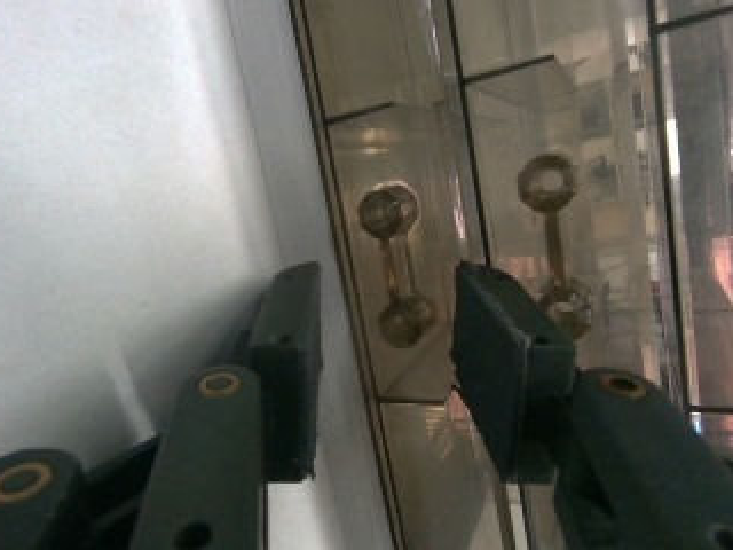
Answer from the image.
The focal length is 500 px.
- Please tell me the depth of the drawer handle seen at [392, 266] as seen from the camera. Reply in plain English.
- I'd say 4.1 inches.
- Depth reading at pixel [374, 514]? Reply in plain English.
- 4.5 inches from the camera.
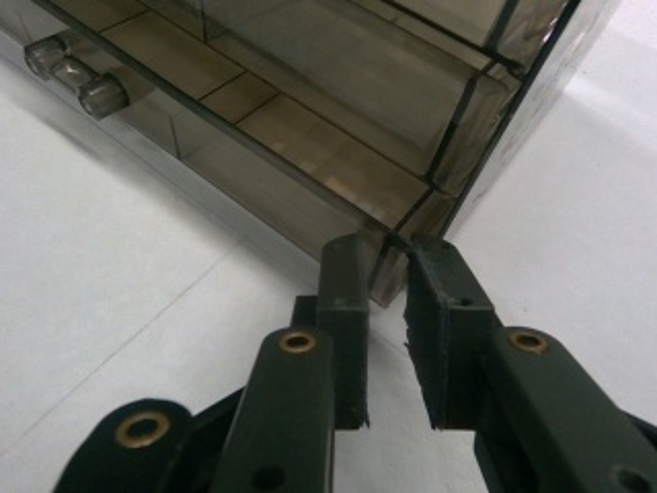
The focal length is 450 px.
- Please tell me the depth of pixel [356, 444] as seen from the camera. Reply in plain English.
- I'd say 4.1 inches.
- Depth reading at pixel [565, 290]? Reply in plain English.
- 5.3 inches from the camera.
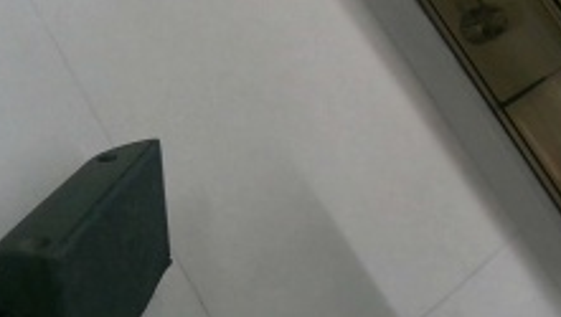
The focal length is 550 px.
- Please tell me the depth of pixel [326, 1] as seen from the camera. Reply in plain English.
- I'd say 6.3 inches.
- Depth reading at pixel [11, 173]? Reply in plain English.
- 4.2 inches from the camera.
